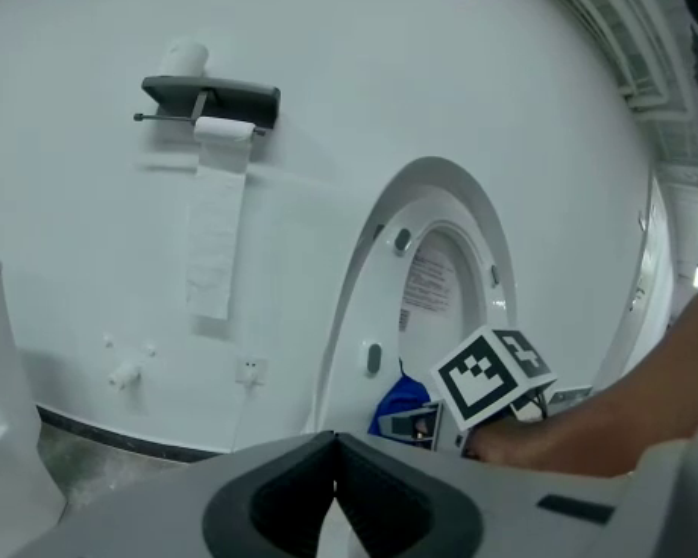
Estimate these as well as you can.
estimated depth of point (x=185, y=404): 50.9 centimetres
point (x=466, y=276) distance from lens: 45.4 centimetres
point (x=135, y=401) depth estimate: 46.4 centimetres
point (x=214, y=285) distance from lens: 44.4 centimetres
